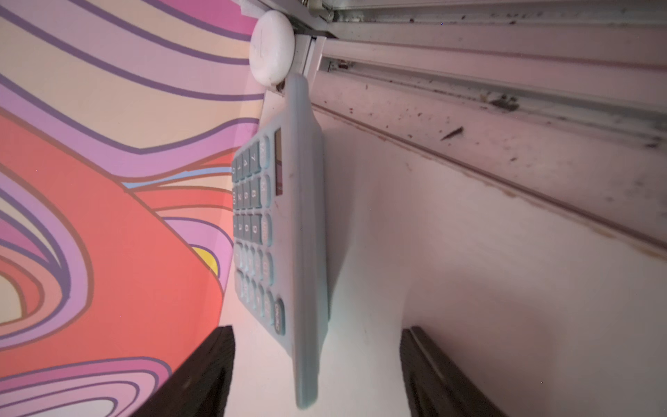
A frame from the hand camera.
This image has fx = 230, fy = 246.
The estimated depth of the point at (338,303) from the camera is 13.5cm.
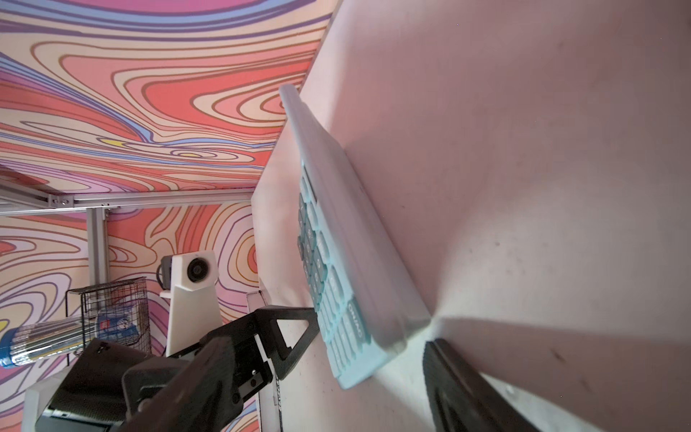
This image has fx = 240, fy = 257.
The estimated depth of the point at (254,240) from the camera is 75.4cm.
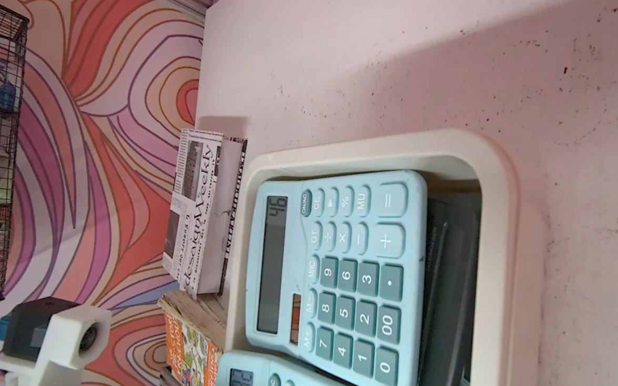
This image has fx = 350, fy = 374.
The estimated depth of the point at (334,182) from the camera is 24.3cm.
